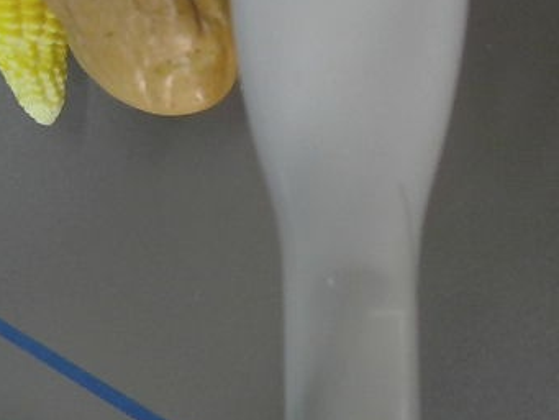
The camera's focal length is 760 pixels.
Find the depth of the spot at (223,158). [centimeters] 26.4
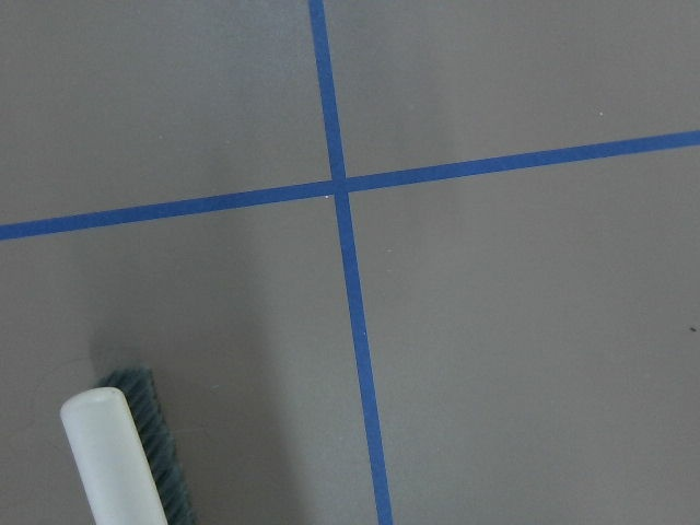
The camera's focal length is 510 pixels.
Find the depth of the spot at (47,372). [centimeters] 34.3
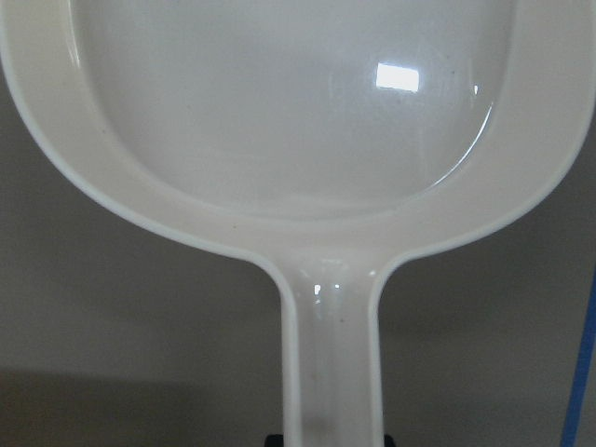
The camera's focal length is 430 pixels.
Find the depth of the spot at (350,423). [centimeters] 13.2
